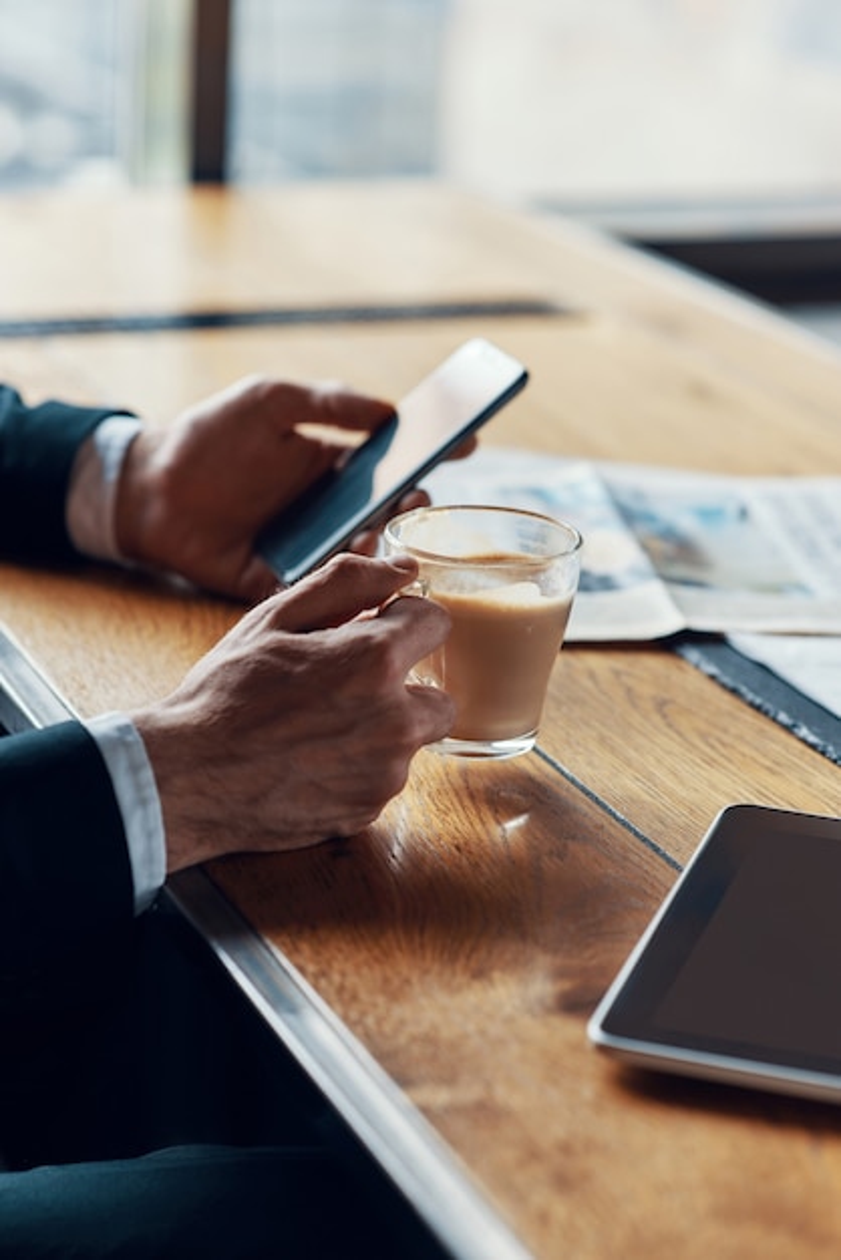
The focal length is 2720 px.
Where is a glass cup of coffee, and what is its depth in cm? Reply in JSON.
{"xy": [491, 614], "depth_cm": 93.1}
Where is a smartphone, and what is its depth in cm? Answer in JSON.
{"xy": [393, 457], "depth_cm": 109.3}
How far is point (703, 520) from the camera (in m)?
1.219
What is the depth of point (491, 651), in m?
0.937
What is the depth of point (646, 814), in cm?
93.0
